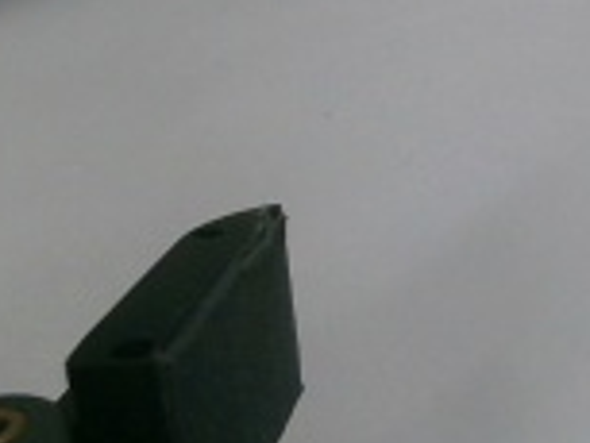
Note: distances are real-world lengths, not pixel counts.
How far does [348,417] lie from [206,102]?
0.255 feet

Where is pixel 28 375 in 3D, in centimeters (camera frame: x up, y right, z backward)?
(-2.8, -4.7, -16.4)

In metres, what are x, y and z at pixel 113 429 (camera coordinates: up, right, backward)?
(-0.018, -0.015, -0.078)

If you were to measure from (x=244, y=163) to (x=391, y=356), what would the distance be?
5.3 centimetres

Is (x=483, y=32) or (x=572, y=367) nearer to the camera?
(x=572, y=367)

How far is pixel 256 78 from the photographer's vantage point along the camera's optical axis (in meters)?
0.199

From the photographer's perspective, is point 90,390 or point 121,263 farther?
point 121,263

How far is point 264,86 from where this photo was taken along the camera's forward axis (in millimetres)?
198

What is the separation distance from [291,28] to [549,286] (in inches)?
3.39

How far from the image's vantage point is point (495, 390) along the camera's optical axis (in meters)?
0.163

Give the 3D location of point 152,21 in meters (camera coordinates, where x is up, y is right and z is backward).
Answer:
(0.045, -0.030, -0.205)

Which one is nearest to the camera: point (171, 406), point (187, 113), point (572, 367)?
point (171, 406)

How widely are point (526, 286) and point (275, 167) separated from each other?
0.060m

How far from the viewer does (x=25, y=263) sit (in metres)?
0.175

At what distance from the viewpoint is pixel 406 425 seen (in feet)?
0.523

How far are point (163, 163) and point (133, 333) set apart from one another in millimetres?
109

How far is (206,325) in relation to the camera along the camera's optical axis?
0.083 metres

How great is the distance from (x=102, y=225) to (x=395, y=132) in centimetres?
6.5

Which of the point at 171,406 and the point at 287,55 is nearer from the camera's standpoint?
the point at 171,406

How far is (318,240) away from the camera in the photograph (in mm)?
179

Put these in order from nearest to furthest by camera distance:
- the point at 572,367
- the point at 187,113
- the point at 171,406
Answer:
the point at 171,406
the point at 572,367
the point at 187,113

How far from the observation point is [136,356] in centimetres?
7.8

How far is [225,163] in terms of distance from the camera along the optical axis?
0.616 feet
